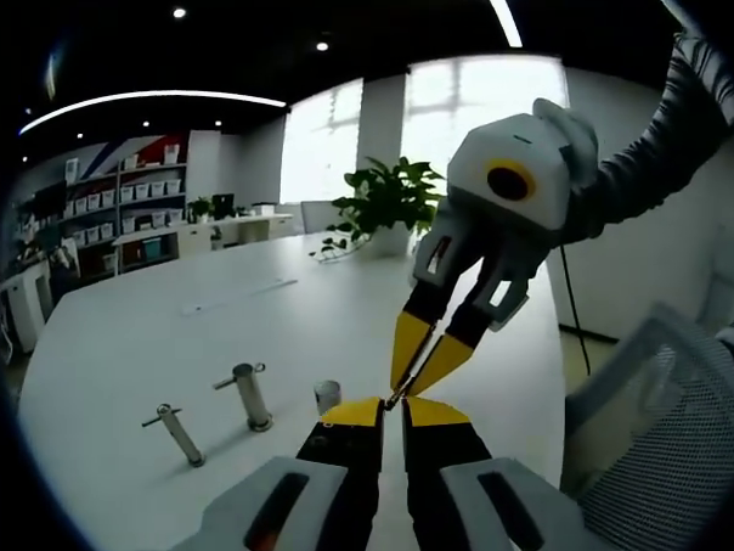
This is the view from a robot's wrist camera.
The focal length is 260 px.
**Question:** Let me know the depth of the bare pin at 326,394. Report lengths in inches.
**Answer:** 6.5 inches

**Question:** As seen in the photo, which lies farther from the camera: pixel 312,370 or pixel 376,161?
**Answer:** pixel 376,161

**Question:** Range to pixel 336,127? Report lengths in inches.
**Answer:** 131.6 inches

**Question:** From this vantage point, how far off is pixel 506,152? Report lengths in inches.
**Answer:** 3.8 inches

**Question:** Work out how far pixel 545,145 is from the camera's viewpoint. Report lengths in inches.
**Answer:** 3.5 inches

**Question:** How far does pixel 380,347 lie from the point of view of this shot? Report lengths in inches.
**Answer:** 13.6 inches

